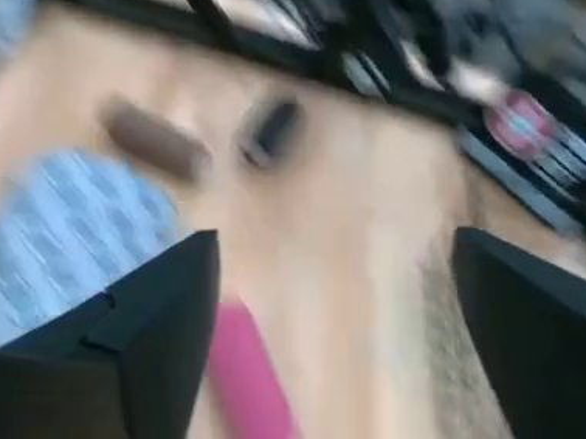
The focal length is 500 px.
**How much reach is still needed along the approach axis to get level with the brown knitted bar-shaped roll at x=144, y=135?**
34.8 cm or so.

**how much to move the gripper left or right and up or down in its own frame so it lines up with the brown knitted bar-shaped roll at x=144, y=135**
Move 14.2 cm to the left and 8.2 cm down.

